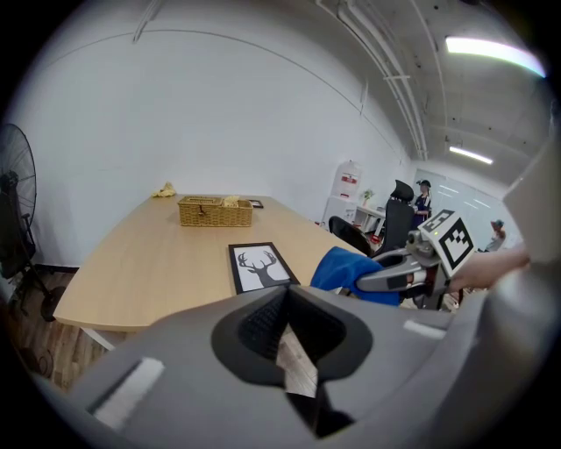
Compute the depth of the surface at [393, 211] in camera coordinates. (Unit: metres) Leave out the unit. 0.942
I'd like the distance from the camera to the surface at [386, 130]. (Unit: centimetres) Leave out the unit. 177.1
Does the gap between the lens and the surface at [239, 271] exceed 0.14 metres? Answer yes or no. Yes
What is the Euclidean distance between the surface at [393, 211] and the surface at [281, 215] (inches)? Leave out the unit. 38.1
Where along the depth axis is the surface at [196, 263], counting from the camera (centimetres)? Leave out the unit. 30.8
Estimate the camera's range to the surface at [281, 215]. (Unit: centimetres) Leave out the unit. 80.4
